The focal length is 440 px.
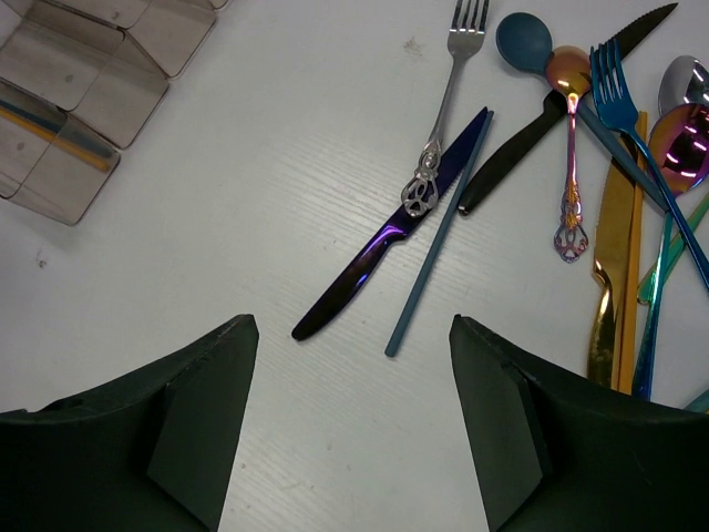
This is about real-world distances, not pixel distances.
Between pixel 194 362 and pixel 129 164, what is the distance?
0.335 meters

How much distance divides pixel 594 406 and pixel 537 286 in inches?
8.65

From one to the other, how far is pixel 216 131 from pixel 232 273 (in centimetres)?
12.6

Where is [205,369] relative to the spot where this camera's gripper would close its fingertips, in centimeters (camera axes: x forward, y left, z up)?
(-4.7, 3.4, -0.4)

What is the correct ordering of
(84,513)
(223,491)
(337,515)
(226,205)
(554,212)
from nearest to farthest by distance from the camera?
(84,513) → (223,491) → (337,515) → (554,212) → (226,205)

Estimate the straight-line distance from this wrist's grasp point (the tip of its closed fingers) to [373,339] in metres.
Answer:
0.144

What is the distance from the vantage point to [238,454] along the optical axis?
0.287m

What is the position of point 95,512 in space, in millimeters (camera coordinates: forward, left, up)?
(64, 38, -37)

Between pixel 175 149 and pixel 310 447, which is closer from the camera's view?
pixel 310 447

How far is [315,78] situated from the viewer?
0.356 metres

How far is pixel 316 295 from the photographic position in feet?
1.003

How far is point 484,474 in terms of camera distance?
0.363ft

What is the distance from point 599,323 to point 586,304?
0.044ft

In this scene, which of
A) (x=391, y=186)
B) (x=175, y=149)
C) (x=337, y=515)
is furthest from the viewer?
(x=175, y=149)

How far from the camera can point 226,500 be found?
281 mm

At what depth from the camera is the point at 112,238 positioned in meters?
0.357

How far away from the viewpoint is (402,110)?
1.084ft

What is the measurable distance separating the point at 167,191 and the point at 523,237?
0.277 meters

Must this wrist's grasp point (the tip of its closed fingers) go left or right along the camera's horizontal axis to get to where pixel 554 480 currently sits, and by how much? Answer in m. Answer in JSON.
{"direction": "right", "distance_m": 0.033}

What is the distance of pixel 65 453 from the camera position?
54mm

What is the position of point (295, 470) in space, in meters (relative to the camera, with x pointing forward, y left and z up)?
(0.277, 0.035, -0.131)

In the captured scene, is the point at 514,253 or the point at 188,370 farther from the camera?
the point at 514,253

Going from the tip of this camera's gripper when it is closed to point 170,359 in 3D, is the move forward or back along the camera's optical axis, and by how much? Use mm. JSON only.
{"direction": "back", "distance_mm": 46}

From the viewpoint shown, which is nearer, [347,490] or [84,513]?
[84,513]

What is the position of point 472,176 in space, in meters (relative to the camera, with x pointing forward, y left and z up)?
(0.304, -0.085, 0.061)

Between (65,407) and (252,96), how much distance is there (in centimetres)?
33.6

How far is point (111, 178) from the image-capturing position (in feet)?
1.230
